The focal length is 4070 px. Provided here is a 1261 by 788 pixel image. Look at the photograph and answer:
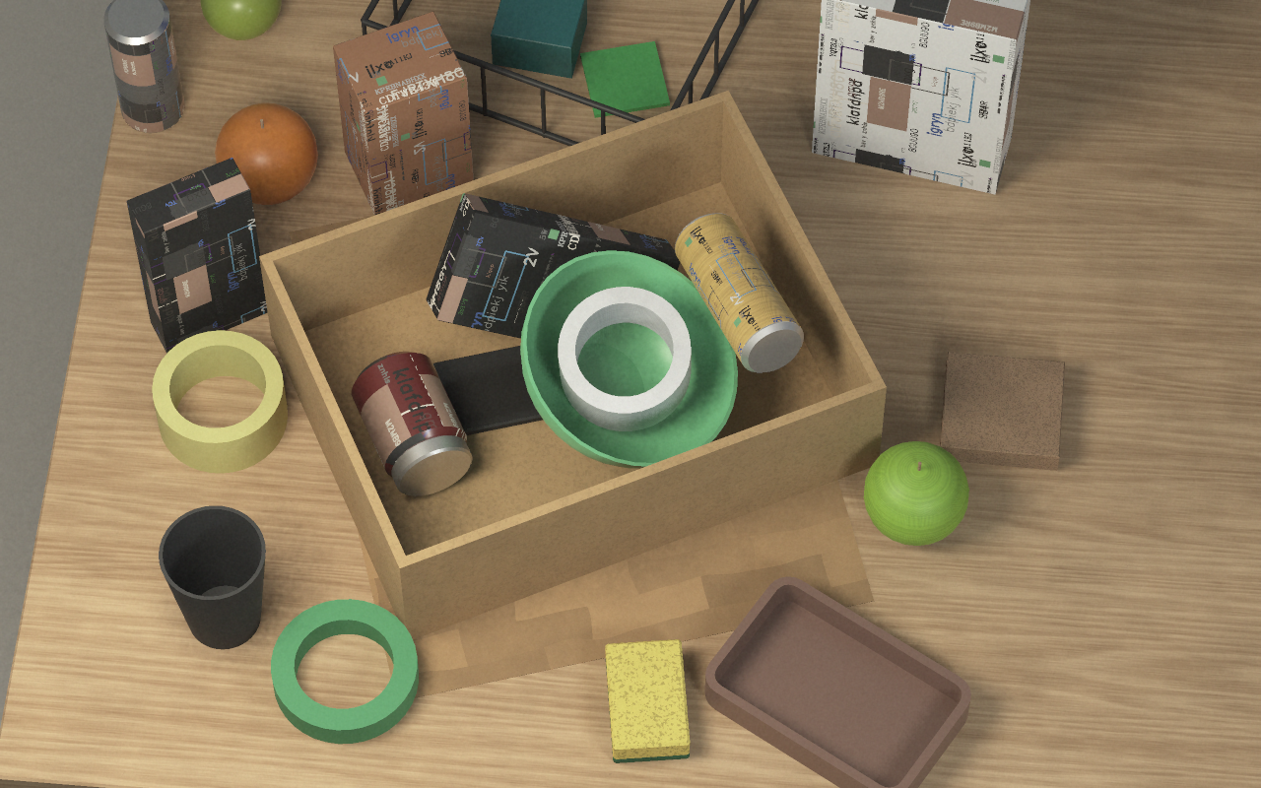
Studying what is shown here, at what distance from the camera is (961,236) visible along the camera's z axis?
3329mm

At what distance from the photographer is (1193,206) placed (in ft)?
10.97

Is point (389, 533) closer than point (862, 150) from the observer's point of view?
Yes

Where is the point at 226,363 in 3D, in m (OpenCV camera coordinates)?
(-0.322, -0.024, 3.247)

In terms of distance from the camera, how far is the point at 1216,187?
10.999 feet

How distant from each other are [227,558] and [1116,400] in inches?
28.27

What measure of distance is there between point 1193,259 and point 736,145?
1.274 ft

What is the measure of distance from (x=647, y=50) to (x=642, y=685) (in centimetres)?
60.4

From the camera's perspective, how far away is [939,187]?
3.35 metres

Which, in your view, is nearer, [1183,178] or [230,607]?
[230,607]

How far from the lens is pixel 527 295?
318.5 centimetres

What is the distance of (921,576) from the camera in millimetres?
3169

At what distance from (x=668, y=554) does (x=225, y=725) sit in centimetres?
36.9

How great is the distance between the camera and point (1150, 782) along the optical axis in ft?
10.10

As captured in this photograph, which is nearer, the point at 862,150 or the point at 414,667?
the point at 414,667

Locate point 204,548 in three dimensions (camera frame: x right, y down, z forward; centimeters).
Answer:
(-32.6, 11.8, 311.8)

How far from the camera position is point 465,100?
3251 millimetres
